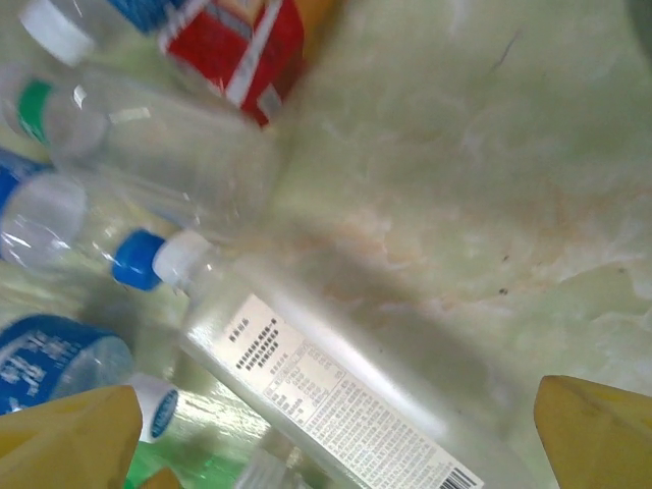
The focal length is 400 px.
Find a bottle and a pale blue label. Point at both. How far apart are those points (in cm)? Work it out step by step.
Bottle: pixel (379, 428), depth ≈ 16.8 cm
Pale blue label: pixel (39, 345), depth ≈ 19.3 cm
Offset across the image ≈ 16.7 cm
Depth offset = 19.3 - 16.8 = 2.5 cm
Straight-line distance = √(offset across the image² + depth offset²) = √(16.7² + 2.5²) = 16.9 cm
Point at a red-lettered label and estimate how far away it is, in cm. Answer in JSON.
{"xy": [242, 45], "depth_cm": 17.8}
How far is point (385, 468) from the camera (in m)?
0.167
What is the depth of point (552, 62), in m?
0.214
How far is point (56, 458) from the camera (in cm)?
6.8
